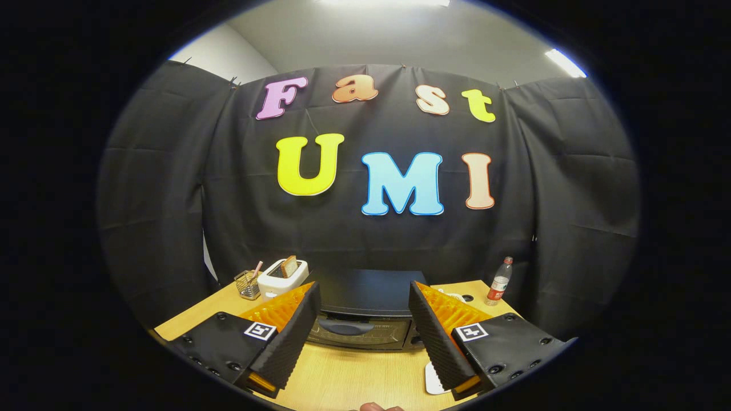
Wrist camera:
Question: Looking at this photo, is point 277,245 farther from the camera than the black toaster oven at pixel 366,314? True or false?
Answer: true

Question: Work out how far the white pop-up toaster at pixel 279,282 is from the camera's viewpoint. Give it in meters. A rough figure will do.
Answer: 0.43

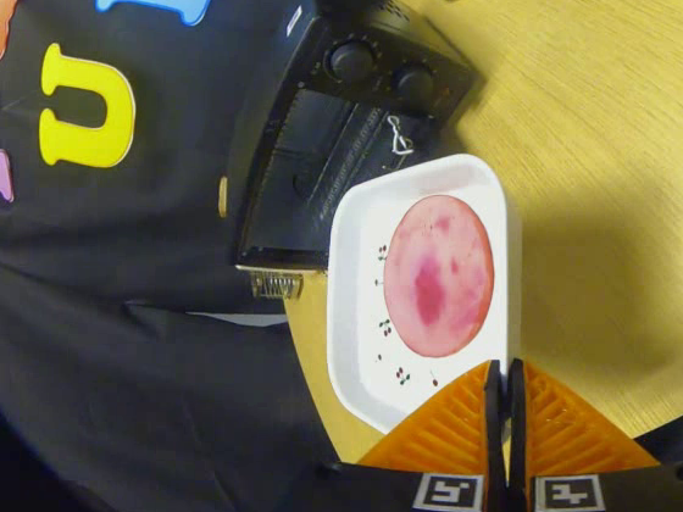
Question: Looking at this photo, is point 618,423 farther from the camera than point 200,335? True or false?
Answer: false

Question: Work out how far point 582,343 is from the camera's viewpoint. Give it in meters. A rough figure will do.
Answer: 0.23

